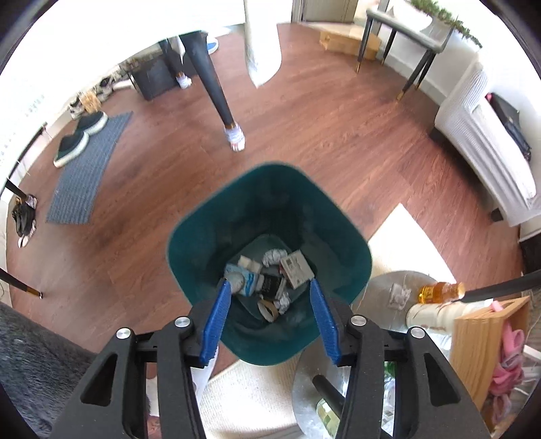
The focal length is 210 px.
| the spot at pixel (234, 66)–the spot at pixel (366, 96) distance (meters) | 0.688 |
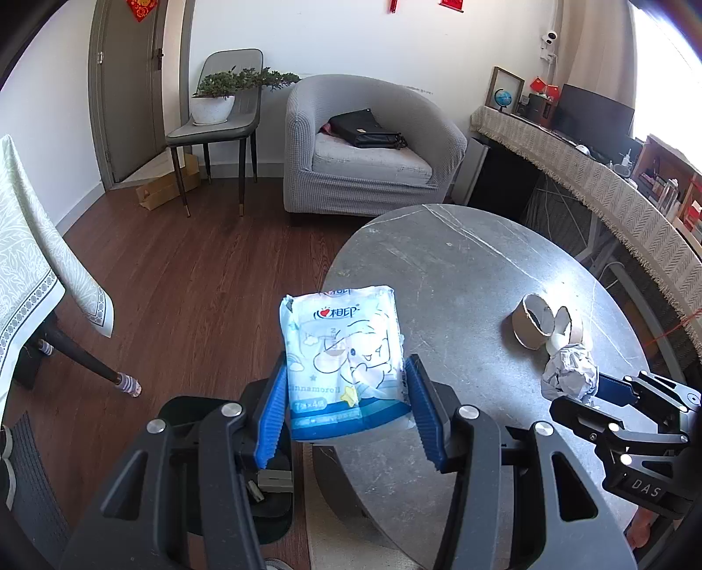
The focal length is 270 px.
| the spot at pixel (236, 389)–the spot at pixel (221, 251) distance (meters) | 0.599 |
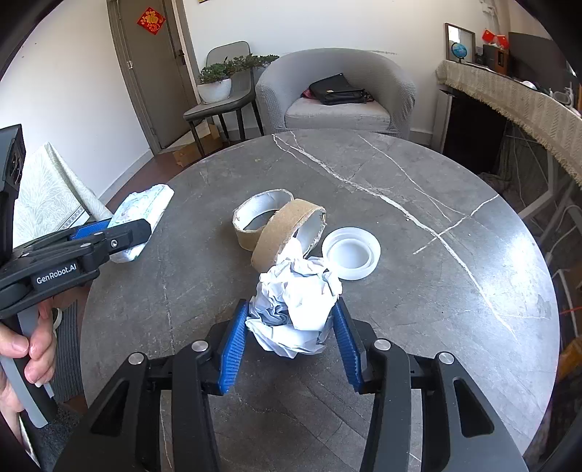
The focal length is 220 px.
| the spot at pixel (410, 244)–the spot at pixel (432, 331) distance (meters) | 0.071 |
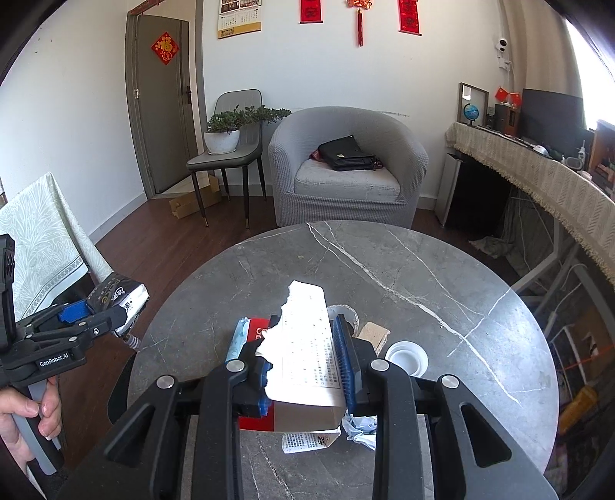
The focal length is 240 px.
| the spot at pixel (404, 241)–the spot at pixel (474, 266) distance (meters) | 0.122 |
